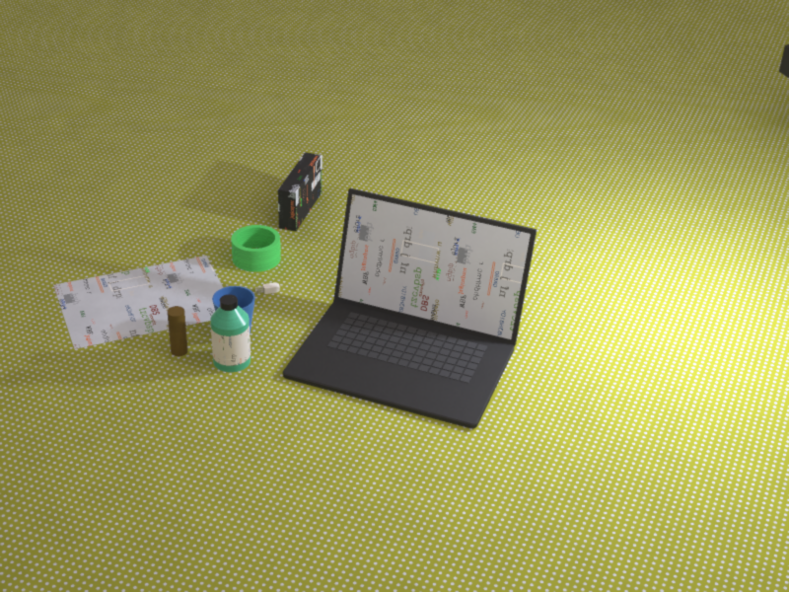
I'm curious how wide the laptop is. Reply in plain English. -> That'd be about 1.2 feet.
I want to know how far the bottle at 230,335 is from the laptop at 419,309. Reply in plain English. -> It comes to 1.2 feet.
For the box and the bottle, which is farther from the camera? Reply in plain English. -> The box is further.
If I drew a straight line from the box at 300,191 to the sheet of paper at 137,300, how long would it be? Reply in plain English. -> 1.3 feet or so.
